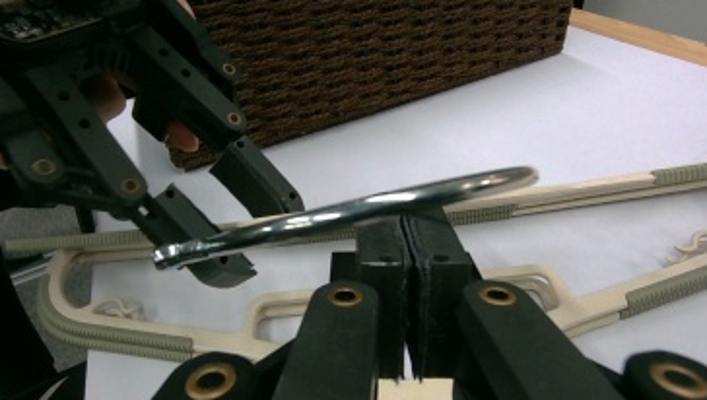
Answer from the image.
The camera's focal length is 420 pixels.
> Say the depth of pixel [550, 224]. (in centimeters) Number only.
23.9
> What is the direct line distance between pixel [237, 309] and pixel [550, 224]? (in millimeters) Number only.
179
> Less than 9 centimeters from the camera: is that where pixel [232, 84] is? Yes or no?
No.
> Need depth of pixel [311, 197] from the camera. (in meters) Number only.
0.286
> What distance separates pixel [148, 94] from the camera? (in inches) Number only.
6.6
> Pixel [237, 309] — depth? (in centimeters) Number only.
22.1
